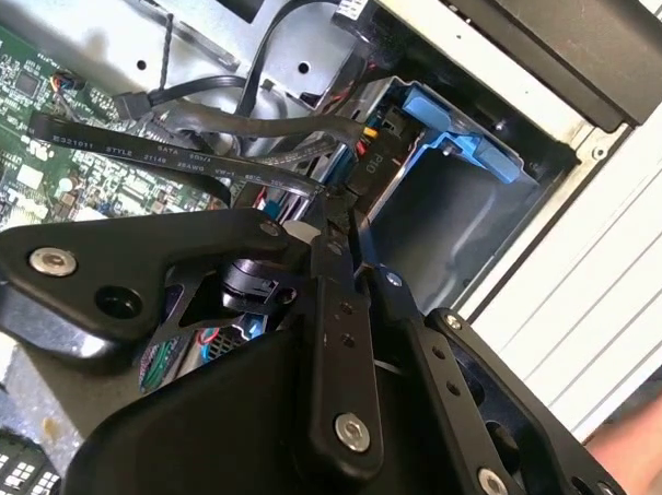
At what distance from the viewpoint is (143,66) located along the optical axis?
27.1 centimetres

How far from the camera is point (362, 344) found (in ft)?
0.281

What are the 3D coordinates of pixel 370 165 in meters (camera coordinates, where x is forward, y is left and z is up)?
(0.156, -0.014, 0.030)

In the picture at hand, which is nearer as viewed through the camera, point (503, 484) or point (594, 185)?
point (503, 484)

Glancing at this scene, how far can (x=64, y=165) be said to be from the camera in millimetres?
274

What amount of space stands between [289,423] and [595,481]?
5.9 cm

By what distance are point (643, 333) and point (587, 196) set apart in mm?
142

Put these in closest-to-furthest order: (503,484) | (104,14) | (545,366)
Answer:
(503,484) < (104,14) < (545,366)

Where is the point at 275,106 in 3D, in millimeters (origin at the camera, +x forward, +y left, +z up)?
(282, 37, 93)

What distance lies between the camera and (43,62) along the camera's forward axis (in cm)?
25.5

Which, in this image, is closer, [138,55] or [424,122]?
[424,122]

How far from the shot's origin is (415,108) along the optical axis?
144mm

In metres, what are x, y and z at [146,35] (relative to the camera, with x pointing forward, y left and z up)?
(0.266, 0.116, 0.133)

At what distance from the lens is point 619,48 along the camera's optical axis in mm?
132

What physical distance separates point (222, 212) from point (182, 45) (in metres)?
0.212

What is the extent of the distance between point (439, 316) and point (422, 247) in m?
0.109

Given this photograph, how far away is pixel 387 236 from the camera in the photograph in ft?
0.857

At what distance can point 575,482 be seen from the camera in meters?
0.080

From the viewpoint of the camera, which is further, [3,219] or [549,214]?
[3,219]

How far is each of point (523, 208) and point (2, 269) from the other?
15.8 centimetres

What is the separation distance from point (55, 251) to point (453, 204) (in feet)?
0.609

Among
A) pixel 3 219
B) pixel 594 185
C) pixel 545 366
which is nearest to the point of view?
pixel 3 219

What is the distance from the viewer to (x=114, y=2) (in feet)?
0.847
